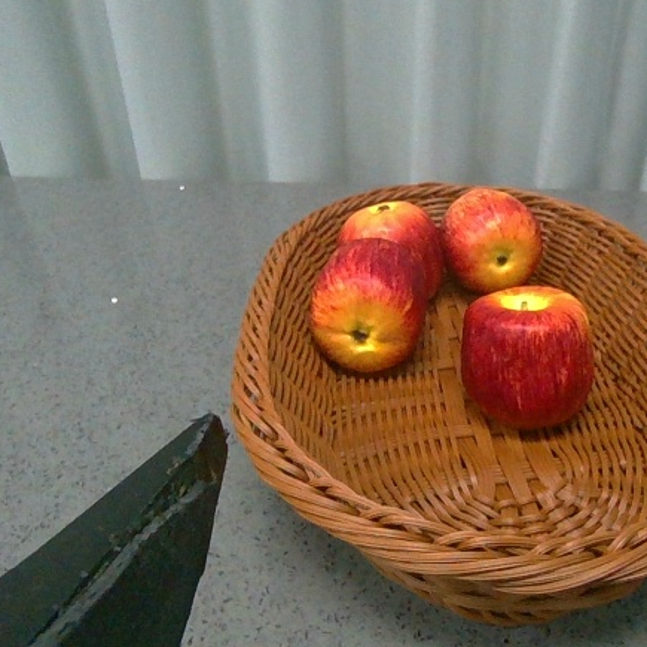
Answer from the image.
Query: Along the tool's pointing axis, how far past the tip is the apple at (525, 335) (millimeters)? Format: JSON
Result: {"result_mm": 147}
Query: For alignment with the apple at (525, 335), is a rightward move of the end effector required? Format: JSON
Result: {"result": true}
